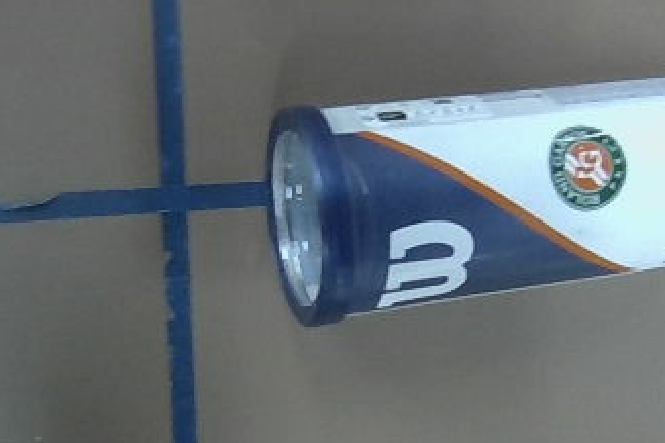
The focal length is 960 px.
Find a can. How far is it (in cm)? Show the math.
Pixel: (464, 194)
Opposite edges: (547, 89), (564, 280)
Size in pixels = sqrt((564 - 547)^2 + (280 - 89)^2) = 192 px
Physical size ≈ 6.9 cm
Distance from the camera = focal length * physical size / size in pixels = 960 * 6.9 / 192 = 34.5 cm
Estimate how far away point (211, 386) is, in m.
0.38
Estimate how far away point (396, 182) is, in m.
0.31
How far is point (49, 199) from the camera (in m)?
0.35
